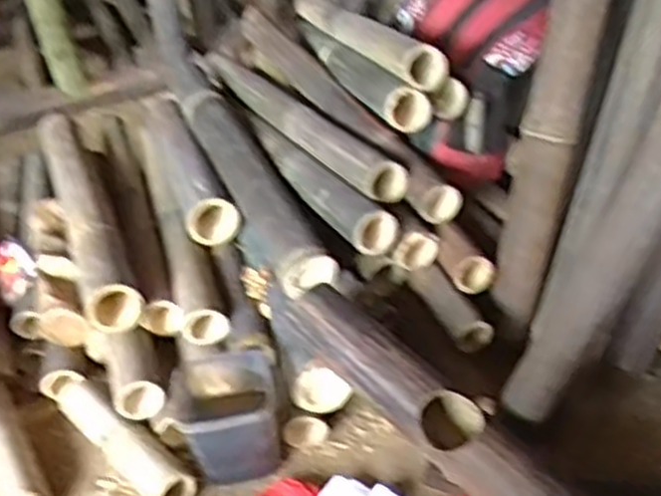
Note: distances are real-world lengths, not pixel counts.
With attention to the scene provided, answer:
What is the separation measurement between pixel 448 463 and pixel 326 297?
0.23 metres

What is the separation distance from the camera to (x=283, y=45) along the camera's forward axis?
1.33 meters

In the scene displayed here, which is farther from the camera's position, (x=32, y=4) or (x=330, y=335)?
(x=32, y=4)

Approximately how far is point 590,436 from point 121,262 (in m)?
0.63

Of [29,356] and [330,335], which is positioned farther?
[29,356]

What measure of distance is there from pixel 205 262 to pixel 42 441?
0.32 metres

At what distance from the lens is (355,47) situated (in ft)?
3.94

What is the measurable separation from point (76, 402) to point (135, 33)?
1.25 meters

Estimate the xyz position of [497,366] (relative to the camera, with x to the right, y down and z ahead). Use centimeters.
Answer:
(22.2, 15.7, 104.8)

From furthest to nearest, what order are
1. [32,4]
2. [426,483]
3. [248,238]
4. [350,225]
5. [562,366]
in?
[32,4]
[248,238]
[350,225]
[426,483]
[562,366]

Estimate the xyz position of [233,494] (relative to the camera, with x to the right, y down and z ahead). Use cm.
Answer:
(-11.4, 29.0, 93.6)

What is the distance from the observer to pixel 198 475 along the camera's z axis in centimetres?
95.8

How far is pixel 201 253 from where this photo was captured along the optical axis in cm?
113.0

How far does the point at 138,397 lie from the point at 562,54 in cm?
63.7

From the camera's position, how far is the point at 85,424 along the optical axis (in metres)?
1.00

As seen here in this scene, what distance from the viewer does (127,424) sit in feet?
3.24

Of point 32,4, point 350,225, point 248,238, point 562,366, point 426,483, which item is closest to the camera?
point 562,366

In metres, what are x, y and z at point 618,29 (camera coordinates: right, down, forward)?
(0.314, -0.238, 0.856)

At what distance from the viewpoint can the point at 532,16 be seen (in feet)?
3.33

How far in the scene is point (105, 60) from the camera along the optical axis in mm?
1989

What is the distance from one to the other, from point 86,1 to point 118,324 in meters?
1.52

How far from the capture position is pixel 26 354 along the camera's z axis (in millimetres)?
1146

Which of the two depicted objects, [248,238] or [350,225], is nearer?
[350,225]
